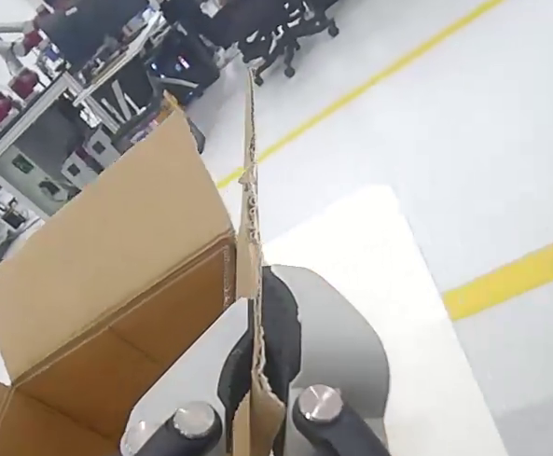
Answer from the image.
(1) Can you tell me whether pixel column 526, row 352 or pixel column 170, row 442 is closer to the camera?
Solution: pixel column 170, row 442
(2) is pixel column 535, row 142 behind pixel column 103, row 127 depth-wise
Write 1 for yes and 0 for no.
Solution: 0
(3) Depth of pixel column 530, row 269 from the viewer? Answer in millimeters.
Solution: 1057 mm
(4) If you measured straight from pixel column 530, row 269 to pixel column 103, row 127 with a ruler, what would you get? Answer in millimeters.
Solution: 3052 mm
